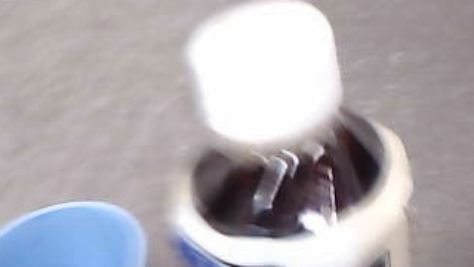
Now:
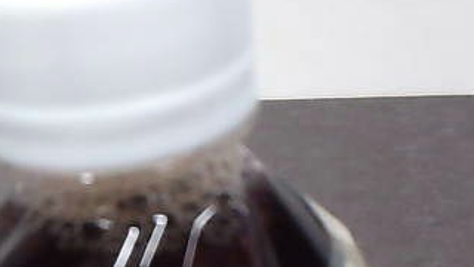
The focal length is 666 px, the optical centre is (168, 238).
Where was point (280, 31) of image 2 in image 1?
out of view
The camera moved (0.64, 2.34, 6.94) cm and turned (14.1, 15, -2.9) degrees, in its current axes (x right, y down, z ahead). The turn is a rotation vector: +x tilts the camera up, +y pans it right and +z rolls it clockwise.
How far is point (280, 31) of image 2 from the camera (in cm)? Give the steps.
In image 1: out of view, so can't triangulate
Depth by eye ≈ 57.2 cm
